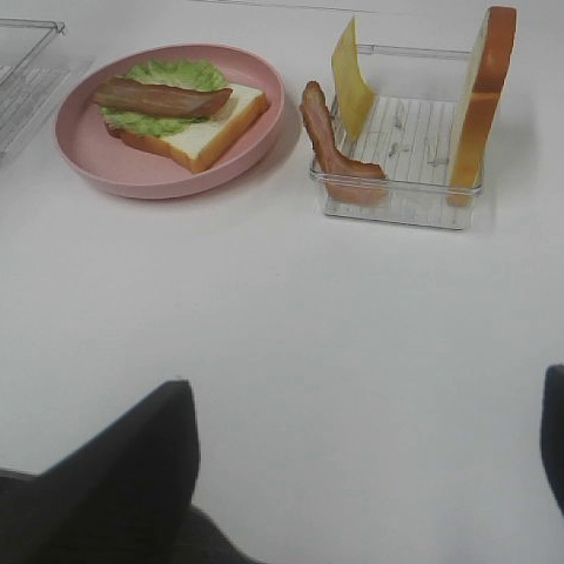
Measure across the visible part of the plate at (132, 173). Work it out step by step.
Real span ≈ 20.1 cm
Edges: (55, 121), (281, 121)
Apparent span = 281 - 55 = 226 px
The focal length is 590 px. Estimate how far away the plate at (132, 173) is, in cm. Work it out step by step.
Distance from the camera = focal length * real span / apparent span = 590 * 20.1 / 226 = 52.5 cm
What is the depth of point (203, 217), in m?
0.485
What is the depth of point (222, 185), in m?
0.510
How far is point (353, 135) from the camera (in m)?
0.536
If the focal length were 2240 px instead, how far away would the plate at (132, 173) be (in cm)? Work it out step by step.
Distance from the camera = focal length * real span / apparent span = 2240 * 20.1 / 226 = 199.2 cm
